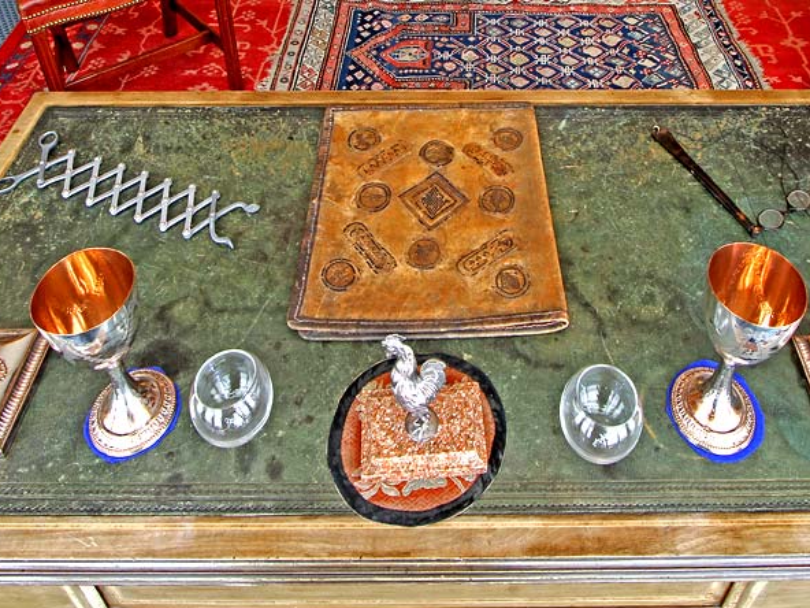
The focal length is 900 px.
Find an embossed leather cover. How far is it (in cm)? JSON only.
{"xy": [427, 226], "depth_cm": 93.1}
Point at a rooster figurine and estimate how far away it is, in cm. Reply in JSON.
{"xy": [415, 388], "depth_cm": 71.0}
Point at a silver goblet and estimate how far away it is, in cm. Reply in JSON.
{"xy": [740, 341], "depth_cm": 71.3}
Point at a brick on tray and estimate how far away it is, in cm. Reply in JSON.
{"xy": [431, 453], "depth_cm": 73.1}
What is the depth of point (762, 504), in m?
0.721
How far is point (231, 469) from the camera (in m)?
0.749
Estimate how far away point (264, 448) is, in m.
0.761
